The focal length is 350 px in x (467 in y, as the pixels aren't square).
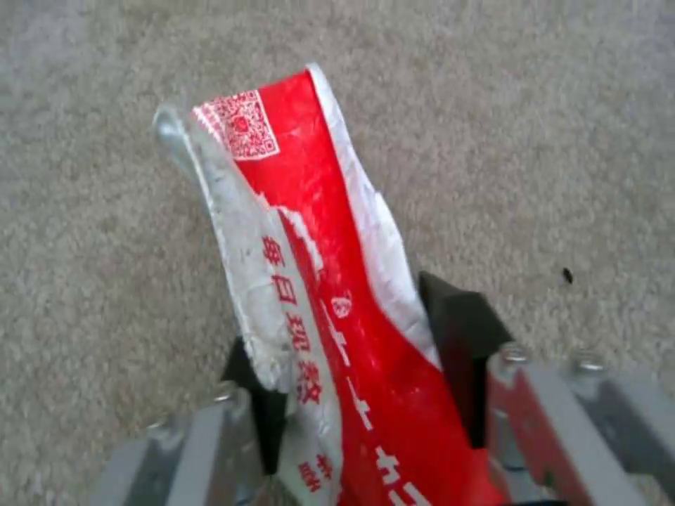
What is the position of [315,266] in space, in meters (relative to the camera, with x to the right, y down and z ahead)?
(-0.007, 0.004, 0.115)

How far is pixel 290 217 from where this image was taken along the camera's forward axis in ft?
0.391

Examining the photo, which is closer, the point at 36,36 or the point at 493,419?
the point at 493,419

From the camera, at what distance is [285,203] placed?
0.122m

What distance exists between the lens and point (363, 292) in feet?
0.370

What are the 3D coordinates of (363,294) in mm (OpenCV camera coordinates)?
(9, 11, 112)

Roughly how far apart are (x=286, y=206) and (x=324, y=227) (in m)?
0.015

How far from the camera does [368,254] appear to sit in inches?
4.54

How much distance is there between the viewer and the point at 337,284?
114 millimetres

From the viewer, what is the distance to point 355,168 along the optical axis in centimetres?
12.6

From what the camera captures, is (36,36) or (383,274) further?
(36,36)

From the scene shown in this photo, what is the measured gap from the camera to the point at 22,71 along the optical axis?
0.582ft

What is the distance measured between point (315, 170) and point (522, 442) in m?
0.089

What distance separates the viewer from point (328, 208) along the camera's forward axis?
121 millimetres

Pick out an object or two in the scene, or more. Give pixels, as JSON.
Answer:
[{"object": "packet", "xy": [309, 280]}]
